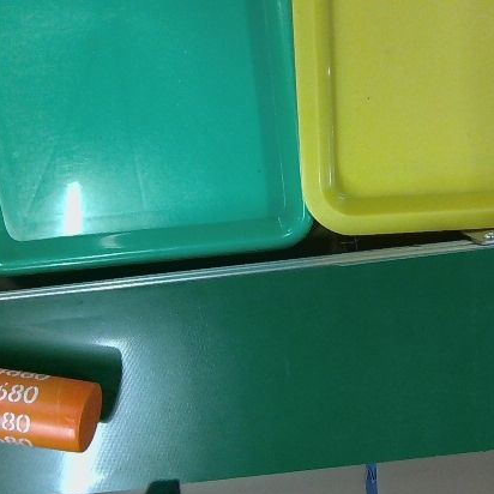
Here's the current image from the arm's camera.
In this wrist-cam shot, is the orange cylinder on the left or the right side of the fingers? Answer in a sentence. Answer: Pretty sure it's left.
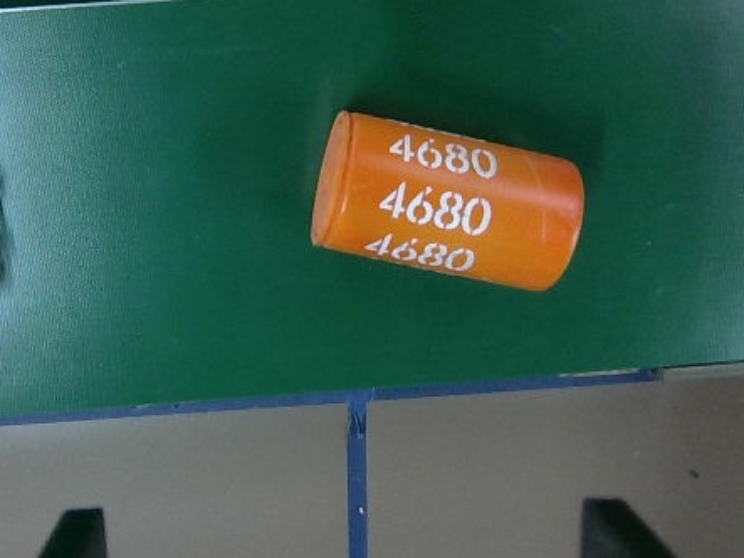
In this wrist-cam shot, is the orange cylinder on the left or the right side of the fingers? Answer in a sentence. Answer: Pretty sure it's right.
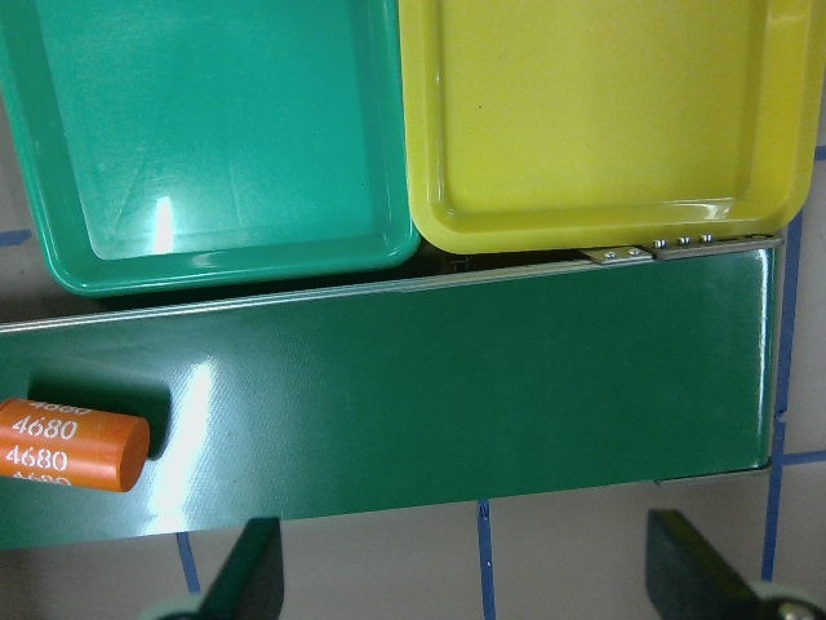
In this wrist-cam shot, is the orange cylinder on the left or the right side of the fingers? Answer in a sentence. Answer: Pretty sure it's left.
